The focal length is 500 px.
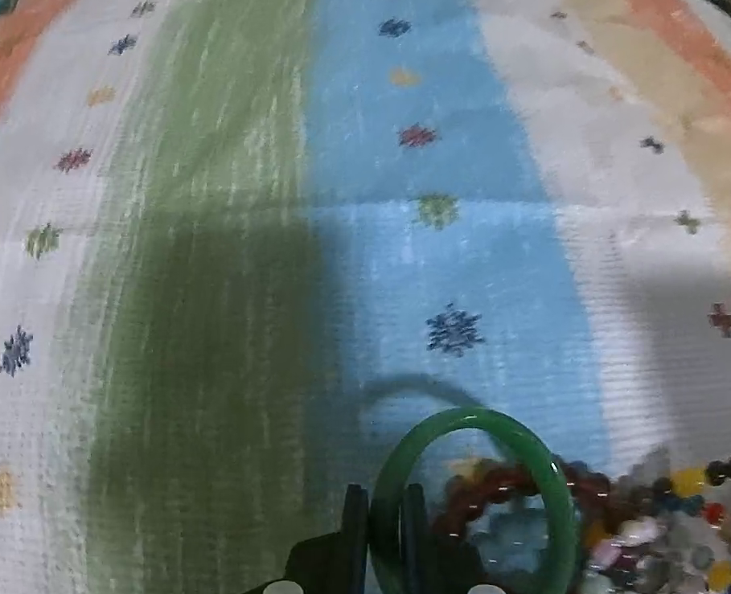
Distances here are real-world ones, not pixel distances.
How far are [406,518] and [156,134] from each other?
237mm

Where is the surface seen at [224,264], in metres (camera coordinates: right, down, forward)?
(-0.060, -0.015, 0.206)

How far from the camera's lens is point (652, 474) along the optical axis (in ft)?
0.55

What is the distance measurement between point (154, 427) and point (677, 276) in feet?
0.81

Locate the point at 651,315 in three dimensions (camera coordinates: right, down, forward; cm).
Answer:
(13.3, 0.4, 20.4)

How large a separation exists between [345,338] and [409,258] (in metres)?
0.05

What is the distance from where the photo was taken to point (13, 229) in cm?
21.0

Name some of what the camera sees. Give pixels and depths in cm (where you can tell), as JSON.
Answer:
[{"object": "striped cloth", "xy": [214, 255], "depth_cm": 20.8}, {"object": "green bangle", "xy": [552, 488]}]

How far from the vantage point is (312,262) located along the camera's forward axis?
0.21 m

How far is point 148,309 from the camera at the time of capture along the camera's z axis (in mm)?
192

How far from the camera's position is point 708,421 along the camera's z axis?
0.18 meters

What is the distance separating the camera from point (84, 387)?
17.2cm

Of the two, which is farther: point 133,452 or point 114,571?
point 133,452

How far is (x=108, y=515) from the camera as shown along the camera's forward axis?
5.84 inches

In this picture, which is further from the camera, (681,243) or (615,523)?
(681,243)

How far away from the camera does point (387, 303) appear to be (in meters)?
0.20

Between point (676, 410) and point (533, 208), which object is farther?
point (533, 208)

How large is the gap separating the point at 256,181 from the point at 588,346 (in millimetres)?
169
